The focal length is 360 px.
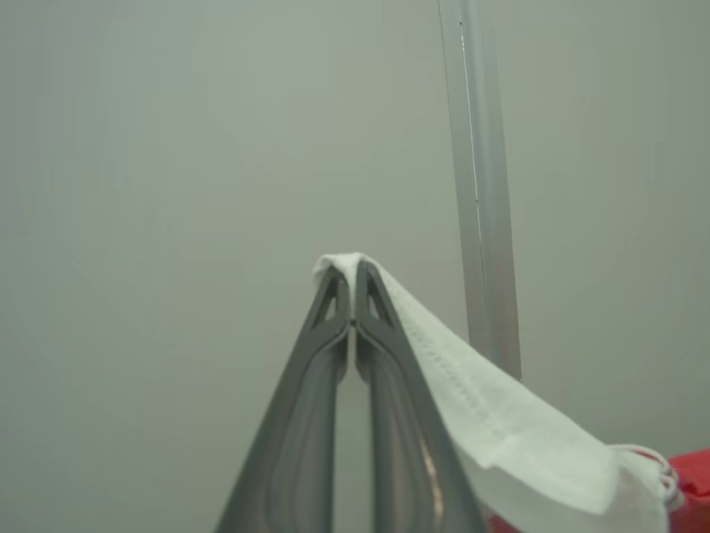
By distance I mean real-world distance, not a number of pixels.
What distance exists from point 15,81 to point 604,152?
75.1 centimetres

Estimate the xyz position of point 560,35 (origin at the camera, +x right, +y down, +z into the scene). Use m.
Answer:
(0.292, -0.327, 0.507)

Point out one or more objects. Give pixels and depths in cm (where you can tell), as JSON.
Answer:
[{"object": "white strip", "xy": [497, 414]}, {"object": "plain pale wall", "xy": [83, 222], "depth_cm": 35.7}, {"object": "slotted aluminium rail", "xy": [482, 185], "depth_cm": 49.6}]

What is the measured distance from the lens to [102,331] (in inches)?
14.42

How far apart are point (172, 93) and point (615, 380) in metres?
0.715

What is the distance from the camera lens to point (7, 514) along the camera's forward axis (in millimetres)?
348

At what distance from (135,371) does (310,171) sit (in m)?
0.297

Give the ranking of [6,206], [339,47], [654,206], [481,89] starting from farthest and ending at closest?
[654,206] > [481,89] > [339,47] > [6,206]

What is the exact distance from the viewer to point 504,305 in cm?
50.3

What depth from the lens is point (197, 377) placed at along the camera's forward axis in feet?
1.296

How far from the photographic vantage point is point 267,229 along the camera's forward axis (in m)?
0.413

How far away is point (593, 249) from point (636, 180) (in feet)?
0.439

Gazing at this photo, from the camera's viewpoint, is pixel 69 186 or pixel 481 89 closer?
pixel 69 186

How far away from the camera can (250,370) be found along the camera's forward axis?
41.0cm

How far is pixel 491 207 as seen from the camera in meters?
0.499

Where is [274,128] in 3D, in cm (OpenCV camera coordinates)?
(-9.4, -16.2, 41.4)

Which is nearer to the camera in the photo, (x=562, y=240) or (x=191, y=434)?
(x=191, y=434)

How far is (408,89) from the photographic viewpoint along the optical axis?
0.459 meters
